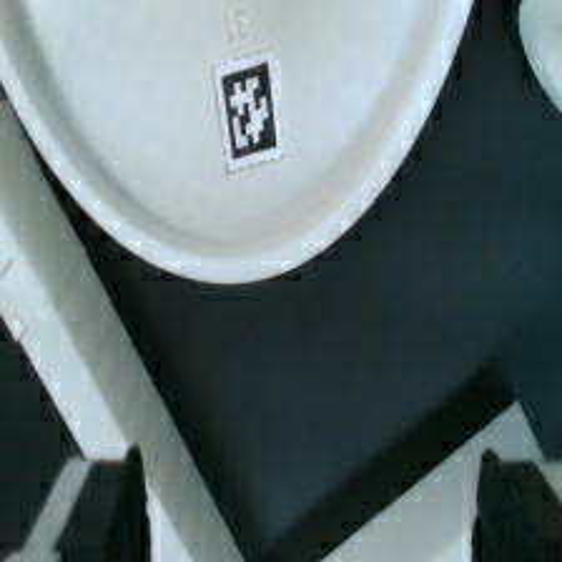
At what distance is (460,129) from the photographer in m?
0.161

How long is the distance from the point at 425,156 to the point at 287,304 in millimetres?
70

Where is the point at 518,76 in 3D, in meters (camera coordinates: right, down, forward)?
(0.090, -0.044, 0.154)

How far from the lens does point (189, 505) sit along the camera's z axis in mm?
196

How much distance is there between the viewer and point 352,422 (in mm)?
196

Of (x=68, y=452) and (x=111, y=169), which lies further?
(x=68, y=452)

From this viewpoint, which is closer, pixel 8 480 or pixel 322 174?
pixel 322 174

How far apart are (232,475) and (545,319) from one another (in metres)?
0.154

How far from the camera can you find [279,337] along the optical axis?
188 millimetres

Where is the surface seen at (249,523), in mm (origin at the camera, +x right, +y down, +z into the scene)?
(-19, 75, 215)

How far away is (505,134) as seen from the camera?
0.524 ft

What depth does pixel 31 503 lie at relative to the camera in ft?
0.735

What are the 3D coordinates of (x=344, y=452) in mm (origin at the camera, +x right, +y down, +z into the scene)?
(30, 50, 200)

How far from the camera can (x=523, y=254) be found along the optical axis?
170mm

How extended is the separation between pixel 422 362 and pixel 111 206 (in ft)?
0.458

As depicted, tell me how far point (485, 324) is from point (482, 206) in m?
0.032

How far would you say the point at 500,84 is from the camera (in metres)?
0.156

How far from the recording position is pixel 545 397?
18.5 cm

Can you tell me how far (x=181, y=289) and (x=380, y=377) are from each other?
0.317 feet

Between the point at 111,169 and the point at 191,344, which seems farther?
the point at 191,344

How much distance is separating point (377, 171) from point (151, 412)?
12.5cm

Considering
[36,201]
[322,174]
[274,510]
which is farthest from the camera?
[274,510]

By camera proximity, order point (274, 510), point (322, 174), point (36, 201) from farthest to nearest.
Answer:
1. point (274, 510)
2. point (36, 201)
3. point (322, 174)
